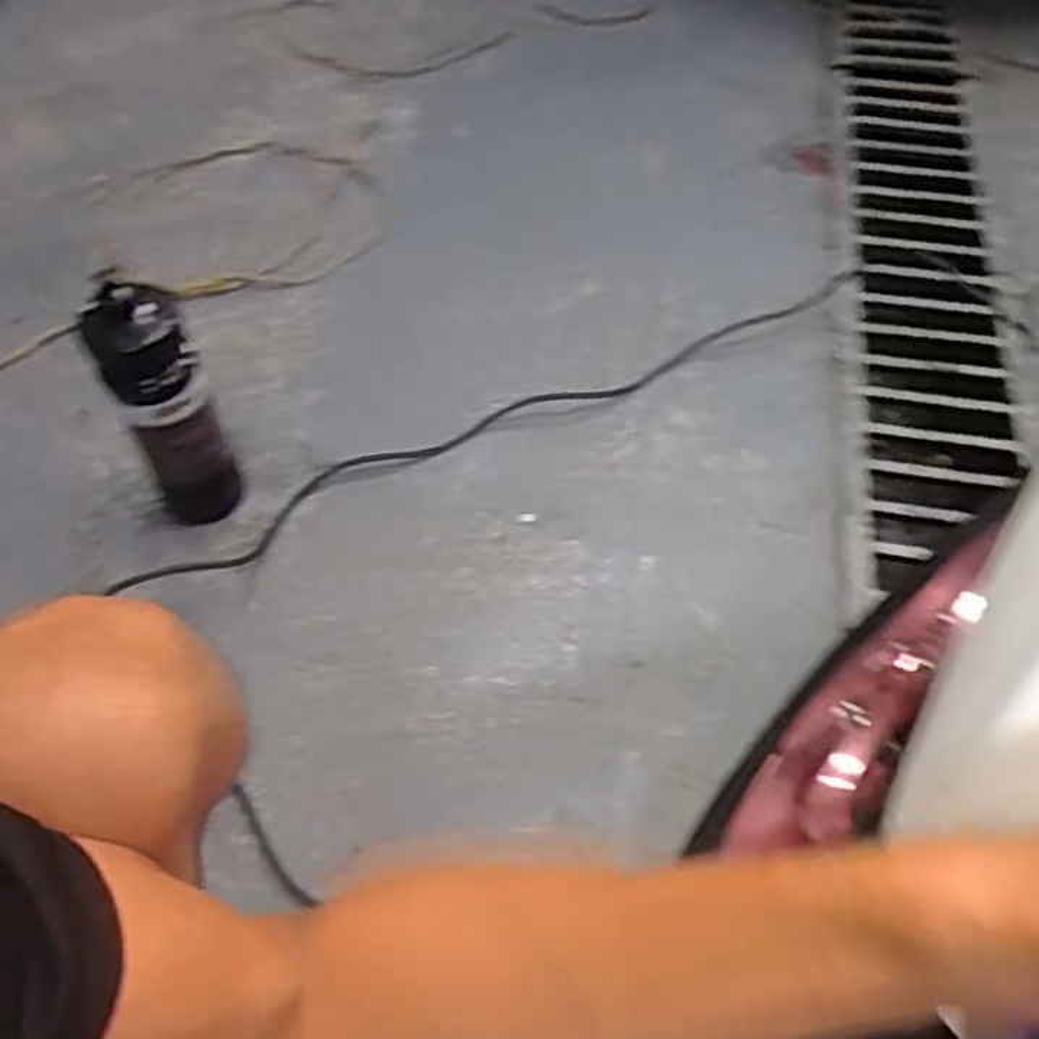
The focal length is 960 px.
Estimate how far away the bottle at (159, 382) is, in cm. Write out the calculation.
Edge pixels: (103, 271), (226, 517)
True size ≈ 23.6 cm
Apparent size = √((226 - 103)² + (517 - 271)²) = 275 px
Depth = focal length × true size / apparent size = 960 × 23.6 / 275 = 82.4 cm
